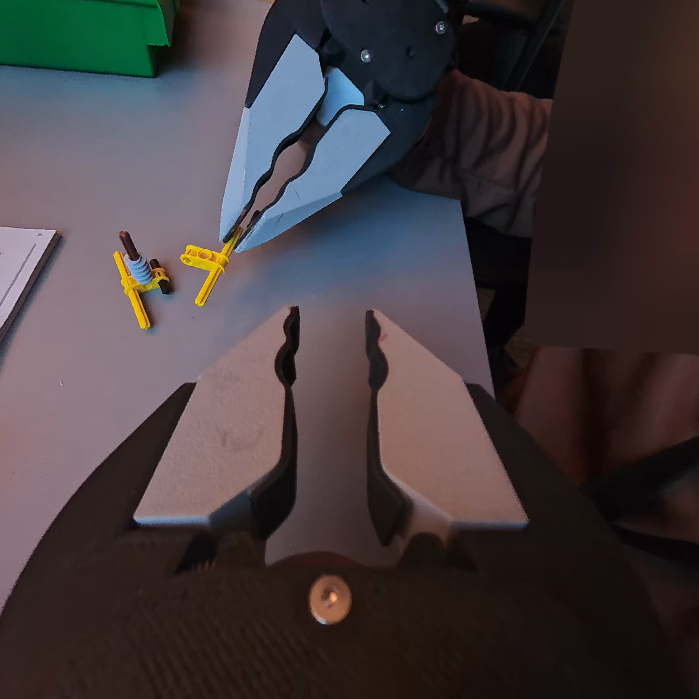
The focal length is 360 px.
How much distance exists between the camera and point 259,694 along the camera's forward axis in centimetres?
4.2

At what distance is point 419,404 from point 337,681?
0.055m

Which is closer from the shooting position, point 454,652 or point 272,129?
point 454,652

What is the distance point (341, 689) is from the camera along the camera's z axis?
0.140 feet

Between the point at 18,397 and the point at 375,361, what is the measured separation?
169 mm

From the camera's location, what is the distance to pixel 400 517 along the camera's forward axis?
72 millimetres

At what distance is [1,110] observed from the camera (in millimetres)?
248

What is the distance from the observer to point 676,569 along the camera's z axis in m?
0.163

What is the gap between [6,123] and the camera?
9.56 inches

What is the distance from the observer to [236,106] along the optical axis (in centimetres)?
29.9

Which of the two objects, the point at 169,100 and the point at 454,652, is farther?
the point at 169,100

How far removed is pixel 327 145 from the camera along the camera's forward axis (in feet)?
0.602

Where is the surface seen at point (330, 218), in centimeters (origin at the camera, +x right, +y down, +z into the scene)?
(-1.4, -9.3, 25.4)

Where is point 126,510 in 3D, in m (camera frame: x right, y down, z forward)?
(-0.040, 0.028, 0.063)

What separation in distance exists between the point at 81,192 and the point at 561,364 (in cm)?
32.6

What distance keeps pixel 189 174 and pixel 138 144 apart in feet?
0.156

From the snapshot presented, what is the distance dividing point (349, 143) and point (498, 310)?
0.319m

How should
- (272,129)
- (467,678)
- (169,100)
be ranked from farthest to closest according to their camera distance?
(169,100) → (272,129) → (467,678)

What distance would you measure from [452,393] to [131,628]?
0.075 metres

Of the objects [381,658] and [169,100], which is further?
[169,100]

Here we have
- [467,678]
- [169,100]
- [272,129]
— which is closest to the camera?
[467,678]

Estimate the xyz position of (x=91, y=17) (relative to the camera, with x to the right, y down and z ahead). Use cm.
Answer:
(-18.9, -24.3, 25.4)

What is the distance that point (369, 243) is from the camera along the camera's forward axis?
0.818 feet
